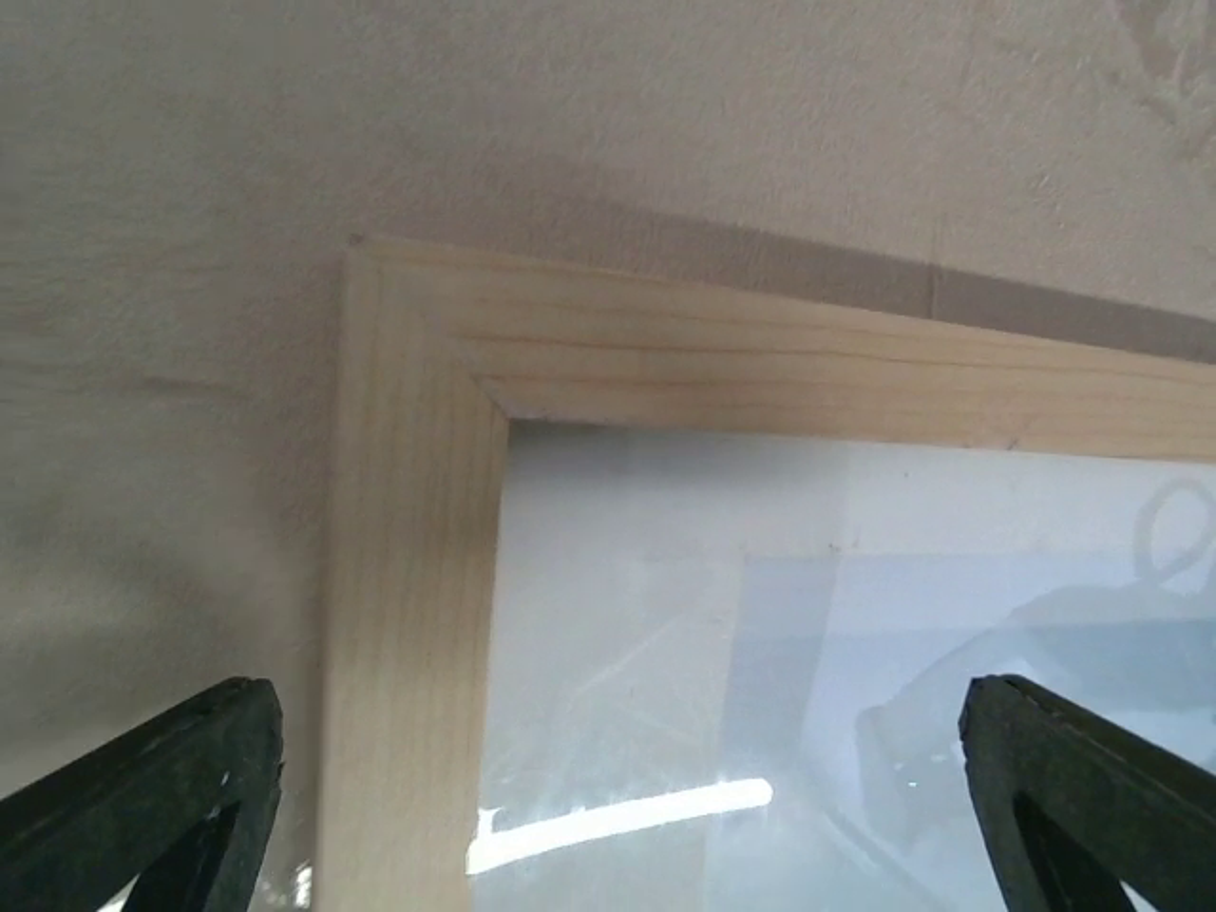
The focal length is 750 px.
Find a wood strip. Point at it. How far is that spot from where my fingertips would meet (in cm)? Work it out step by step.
Where the fingertips would meet: at (620, 721), depth ≈ 9.5 cm
Wood strip: at (386, 808), depth ≈ 10.2 cm
Ahead = object depth − fingertip depth = 10.2 − 9.5 = 0.7 cm
Right of the fingertips ≈ -3.2 cm
Down from the fingertips ≈ 1.5 cm
Total distance = √(ahead² + right² + down²) = √(0.7² + (-3.2)² + 1.5²) = 3.6 cm
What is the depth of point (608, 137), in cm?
11.4
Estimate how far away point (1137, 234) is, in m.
0.16
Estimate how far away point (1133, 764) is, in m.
0.07
